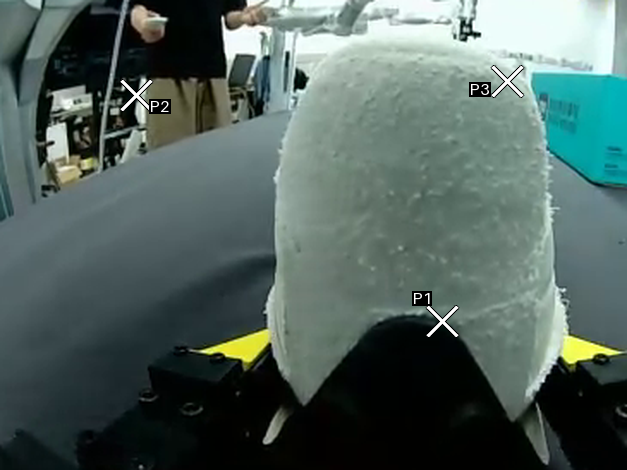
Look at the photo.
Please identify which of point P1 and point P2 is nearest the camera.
Point P1.

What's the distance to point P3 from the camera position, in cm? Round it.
About 6 centimeters.

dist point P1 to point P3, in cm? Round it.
About 5 centimeters.

